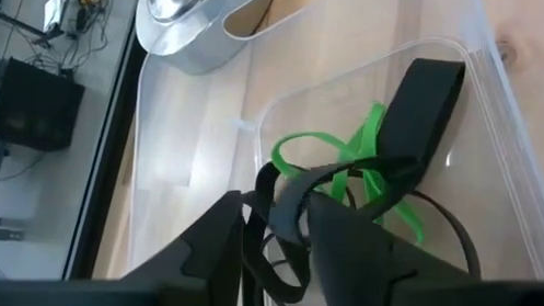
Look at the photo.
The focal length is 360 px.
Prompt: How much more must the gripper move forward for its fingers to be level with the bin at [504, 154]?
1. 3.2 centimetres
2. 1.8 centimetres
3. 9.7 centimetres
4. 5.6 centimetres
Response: 1

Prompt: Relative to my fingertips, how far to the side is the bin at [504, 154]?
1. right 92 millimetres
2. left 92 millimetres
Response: 1

